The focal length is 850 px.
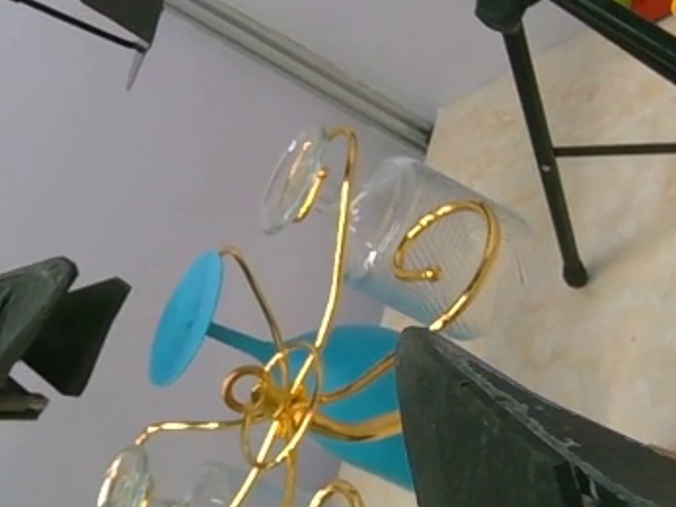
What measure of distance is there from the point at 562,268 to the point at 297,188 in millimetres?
397

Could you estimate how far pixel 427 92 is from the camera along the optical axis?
3.468ft

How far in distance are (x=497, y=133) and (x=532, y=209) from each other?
145 mm

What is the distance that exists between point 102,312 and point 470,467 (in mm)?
400

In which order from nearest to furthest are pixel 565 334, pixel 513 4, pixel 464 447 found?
pixel 464 447 < pixel 513 4 < pixel 565 334

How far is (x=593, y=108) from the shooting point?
0.828 m

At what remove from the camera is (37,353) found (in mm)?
484

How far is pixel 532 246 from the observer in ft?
2.659

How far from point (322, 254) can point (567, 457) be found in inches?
36.59

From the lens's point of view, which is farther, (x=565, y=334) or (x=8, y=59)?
(x=8, y=59)

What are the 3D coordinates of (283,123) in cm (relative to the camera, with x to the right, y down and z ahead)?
(-7.0, -15.9, 103.4)

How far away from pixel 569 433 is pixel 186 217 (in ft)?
2.828

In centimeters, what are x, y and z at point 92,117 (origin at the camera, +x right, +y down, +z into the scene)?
(-27.3, -15.0, 90.3)

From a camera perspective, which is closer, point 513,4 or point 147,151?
point 513,4

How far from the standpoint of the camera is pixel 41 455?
0.804 metres

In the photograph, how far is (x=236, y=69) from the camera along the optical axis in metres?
1.013

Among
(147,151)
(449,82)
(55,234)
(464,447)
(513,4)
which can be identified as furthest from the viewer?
(449,82)

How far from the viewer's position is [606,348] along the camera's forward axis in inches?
26.83

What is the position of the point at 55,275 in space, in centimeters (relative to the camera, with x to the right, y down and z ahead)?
(-14.8, 1.2, 42.6)

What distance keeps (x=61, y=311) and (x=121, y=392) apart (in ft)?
1.302

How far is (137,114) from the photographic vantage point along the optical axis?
93.2 centimetres

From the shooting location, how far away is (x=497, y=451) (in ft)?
0.349

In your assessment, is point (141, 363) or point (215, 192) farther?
point (215, 192)
